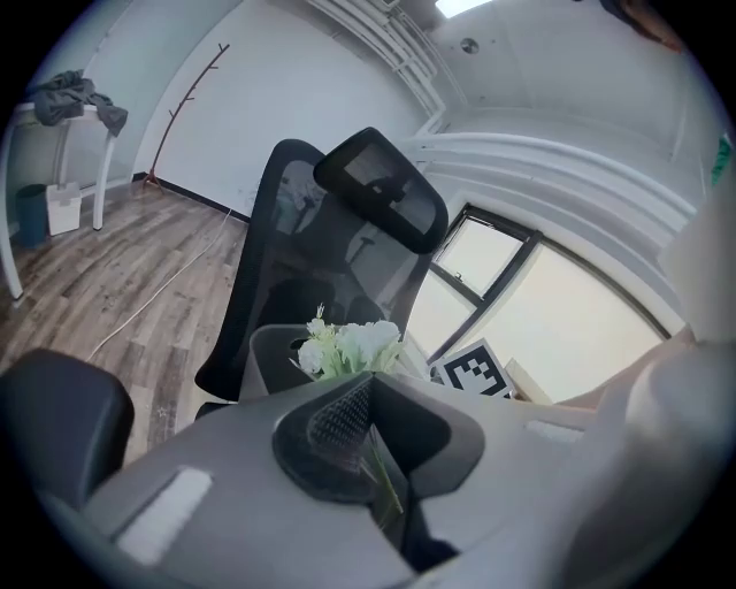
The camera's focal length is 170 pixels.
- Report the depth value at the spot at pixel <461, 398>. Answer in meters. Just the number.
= 0.069
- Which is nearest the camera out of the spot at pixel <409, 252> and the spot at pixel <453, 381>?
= spot at pixel <453, 381>
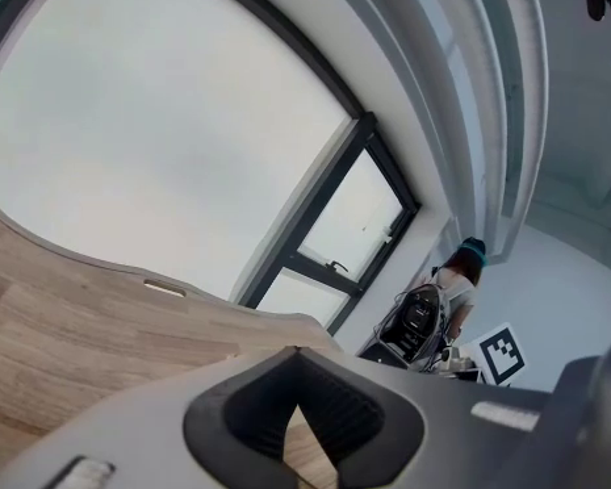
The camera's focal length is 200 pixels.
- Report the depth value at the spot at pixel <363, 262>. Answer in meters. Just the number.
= 1.540
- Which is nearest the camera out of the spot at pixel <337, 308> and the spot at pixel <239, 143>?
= spot at pixel <239, 143>
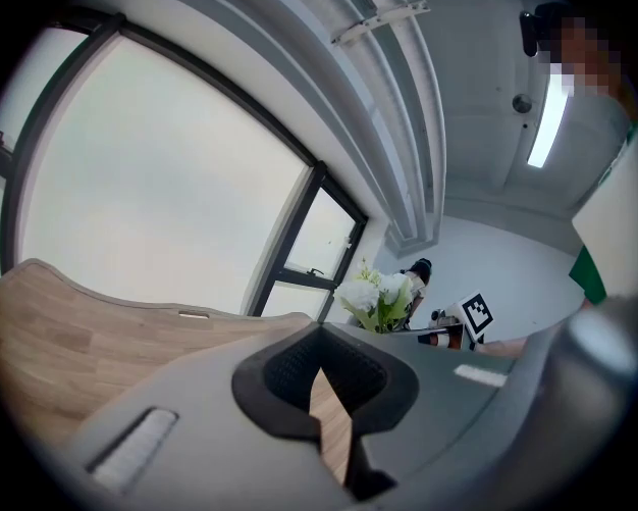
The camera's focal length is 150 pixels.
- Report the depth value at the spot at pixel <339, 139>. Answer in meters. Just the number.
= 0.760
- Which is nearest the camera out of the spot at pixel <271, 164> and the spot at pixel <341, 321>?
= spot at pixel <271, 164>
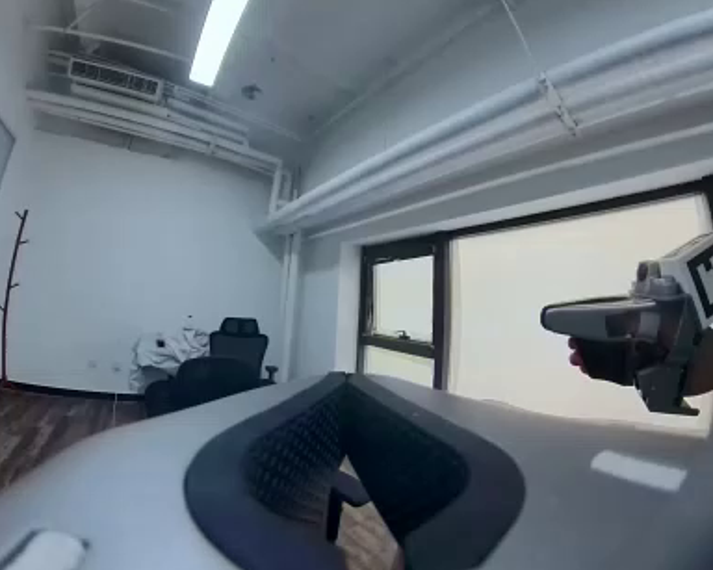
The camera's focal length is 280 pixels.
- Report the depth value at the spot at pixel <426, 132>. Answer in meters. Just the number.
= 1.158
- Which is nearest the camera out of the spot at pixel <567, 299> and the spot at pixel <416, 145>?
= spot at pixel <416, 145>
